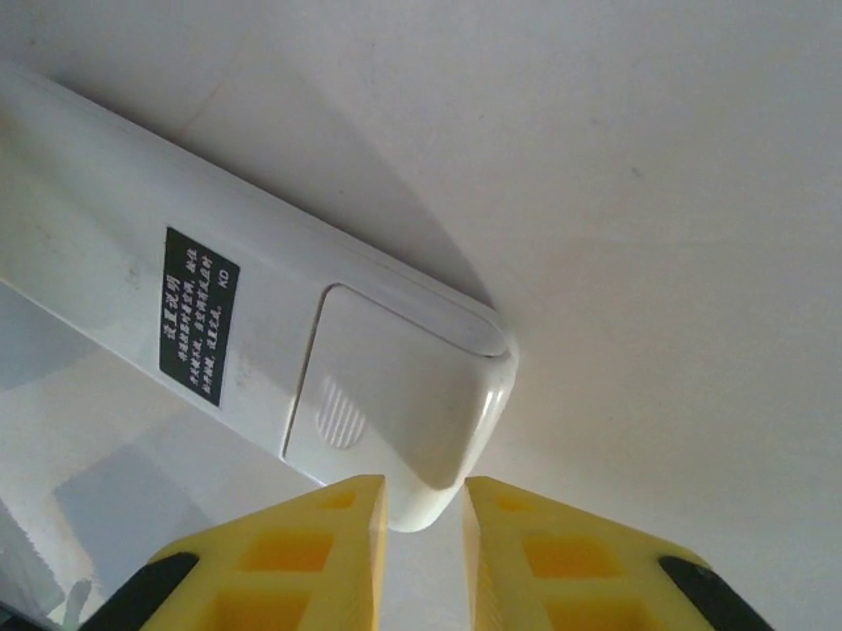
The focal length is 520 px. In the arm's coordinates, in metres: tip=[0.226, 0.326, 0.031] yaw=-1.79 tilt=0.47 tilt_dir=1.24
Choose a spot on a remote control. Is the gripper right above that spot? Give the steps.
Remote control: pixel (283, 296)
Where the gripper would land: (429, 494)
Error right in the picture ≈ -0.027 m
Error up in the picture ≈ 0.035 m
Picture right, in the arm's axes = (cos(yaw), sin(yaw)) = (cos(-1.79), sin(-1.79)) = (-0.217, -0.976)
Picture up, in the arm's axes = (-sin(yaw), cos(yaw)) = (0.976, -0.217)
Move = error right * picture right + error up * picture up = -0.027 * (-0.217, -0.976) + 0.035 * (0.976, -0.217) = (0.040, 0.019) m
Target = tip + move = (0.226, 0.326) + (0.040, 0.019) = (0.266, 0.345) m
Distance to move = sqrt(0.040^2 + 0.019^2) = 0.044 m
Lined up (within 0.02 m)? 0.044 >= 0.02, so no
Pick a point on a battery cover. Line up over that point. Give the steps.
Battery cover: pixel (382, 395)
Where the gripper would land: (429, 494)
Error right in the picture ≈ -0.008 m
Error up in the picture ≈ 0.020 m
Picture right, in the arm's axes = (cos(yaw), sin(yaw)) = (cos(-1.79), sin(-1.79)) = (-0.217, -0.976)
Picture up, in the arm's axes = (-sin(yaw), cos(yaw)) = (0.976, -0.217)
Move = error right * picture right + error up * picture up = -0.008 * (-0.217, -0.976) + 0.020 * (0.976, -0.217) = (0.021, 0.003) m
Target = tip + move = (0.226, 0.326) + (0.021, 0.003) = (0.247, 0.329) m
Distance to move = sqrt(0.021^2 + 0.003^2) = 0.021 m
Lined up before moving (within 0.02 m)? 0.021 >= 0.02, so no
